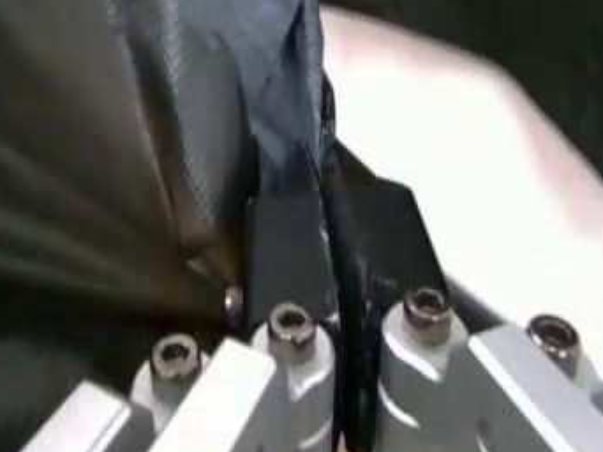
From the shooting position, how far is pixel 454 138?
16.83 inches

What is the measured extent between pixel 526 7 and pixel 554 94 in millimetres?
43

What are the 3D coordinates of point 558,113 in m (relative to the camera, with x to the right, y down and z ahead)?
(0.152, -0.050, 0.347)

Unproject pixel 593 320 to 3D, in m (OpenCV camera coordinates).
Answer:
(0.209, 0.050, 0.431)

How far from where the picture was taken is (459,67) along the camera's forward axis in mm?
398

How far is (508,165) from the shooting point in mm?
413

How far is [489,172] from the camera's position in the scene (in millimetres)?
424

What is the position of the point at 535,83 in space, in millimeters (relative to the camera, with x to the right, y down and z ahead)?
(142, -65, 354)

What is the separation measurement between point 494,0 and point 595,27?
58 mm

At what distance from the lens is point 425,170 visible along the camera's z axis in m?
0.456

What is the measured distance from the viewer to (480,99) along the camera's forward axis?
1.316ft

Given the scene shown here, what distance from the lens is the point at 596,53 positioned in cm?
31.1

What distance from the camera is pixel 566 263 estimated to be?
0.423 meters

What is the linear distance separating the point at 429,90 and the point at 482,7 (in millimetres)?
76

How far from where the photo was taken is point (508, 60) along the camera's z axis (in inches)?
14.21
